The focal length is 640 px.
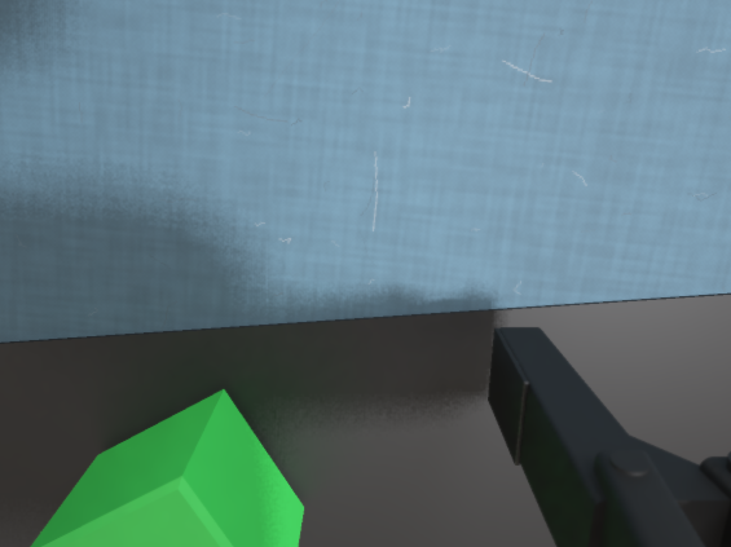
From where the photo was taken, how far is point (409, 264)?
0.459 feet

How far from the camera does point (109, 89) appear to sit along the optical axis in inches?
5.10

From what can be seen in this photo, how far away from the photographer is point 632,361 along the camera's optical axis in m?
0.145

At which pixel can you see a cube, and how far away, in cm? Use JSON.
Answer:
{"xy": [177, 501], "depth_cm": 11.5}

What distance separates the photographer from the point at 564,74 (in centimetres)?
12.8

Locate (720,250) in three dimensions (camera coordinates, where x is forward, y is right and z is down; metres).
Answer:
(0.138, 0.076, -0.005)

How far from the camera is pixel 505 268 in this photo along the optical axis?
0.459 feet

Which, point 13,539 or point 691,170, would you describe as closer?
point 691,170

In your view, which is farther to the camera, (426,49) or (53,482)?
(53,482)

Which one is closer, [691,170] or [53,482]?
[691,170]

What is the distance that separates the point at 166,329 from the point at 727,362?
127 mm

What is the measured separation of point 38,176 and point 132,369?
48 mm

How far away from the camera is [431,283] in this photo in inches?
5.56

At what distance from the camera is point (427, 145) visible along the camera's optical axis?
13.2 centimetres

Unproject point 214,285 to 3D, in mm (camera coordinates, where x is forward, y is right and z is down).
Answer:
(142, -34, 3)

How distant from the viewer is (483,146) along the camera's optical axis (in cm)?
13.2

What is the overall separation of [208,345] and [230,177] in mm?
39
